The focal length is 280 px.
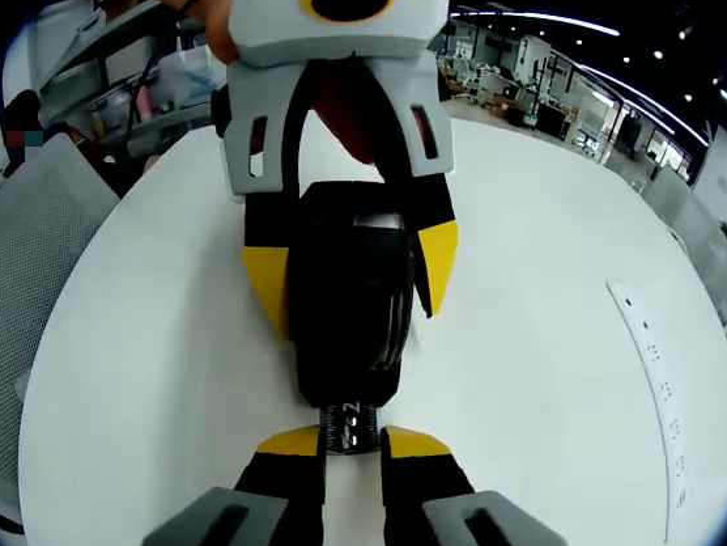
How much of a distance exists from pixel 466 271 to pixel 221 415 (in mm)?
189

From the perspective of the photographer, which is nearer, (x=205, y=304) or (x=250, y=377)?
(x=250, y=377)

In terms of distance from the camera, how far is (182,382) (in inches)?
4.99

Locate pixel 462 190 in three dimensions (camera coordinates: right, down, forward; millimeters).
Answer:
(108, -92, 281)

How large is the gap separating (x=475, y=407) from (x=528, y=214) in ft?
0.766

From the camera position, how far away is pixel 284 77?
0.093 meters

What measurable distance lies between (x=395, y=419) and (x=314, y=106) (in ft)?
0.552

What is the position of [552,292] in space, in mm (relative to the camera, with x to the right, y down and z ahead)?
(158, 13, 193)

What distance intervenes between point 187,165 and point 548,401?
1.537 feet

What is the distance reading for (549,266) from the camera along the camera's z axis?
0.214 m

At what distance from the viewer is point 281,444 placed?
8.0 cm

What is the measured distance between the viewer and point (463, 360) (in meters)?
0.150

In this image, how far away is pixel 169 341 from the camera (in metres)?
0.144

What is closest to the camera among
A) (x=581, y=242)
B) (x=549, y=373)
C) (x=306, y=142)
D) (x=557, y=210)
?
(x=549, y=373)

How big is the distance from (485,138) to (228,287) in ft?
1.592

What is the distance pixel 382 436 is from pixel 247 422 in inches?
2.84

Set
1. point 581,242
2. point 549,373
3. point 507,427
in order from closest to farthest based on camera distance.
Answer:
point 507,427
point 549,373
point 581,242

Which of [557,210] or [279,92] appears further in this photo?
[557,210]

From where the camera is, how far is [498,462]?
10.9 centimetres

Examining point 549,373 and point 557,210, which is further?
point 557,210

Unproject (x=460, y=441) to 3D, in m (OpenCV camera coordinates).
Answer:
(0.052, 0.086, 0.118)

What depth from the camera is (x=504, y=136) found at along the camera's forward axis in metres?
0.467

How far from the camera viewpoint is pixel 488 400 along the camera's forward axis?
0.134 metres
